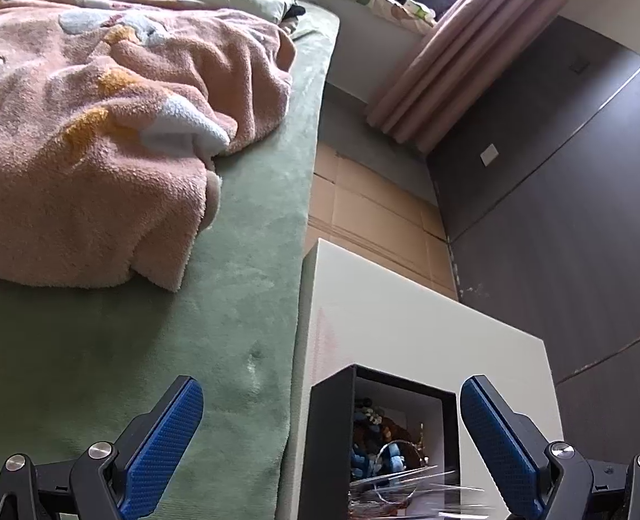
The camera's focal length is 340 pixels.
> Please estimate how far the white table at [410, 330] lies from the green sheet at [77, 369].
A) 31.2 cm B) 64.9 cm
A
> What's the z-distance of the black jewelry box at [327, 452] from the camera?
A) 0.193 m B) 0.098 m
A
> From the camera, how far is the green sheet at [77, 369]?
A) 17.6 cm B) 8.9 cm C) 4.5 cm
A
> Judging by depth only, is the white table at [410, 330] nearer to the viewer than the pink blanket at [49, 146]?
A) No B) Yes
A
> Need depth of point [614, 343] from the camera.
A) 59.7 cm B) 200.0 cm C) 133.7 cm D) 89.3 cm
A
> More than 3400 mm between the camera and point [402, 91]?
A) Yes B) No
B
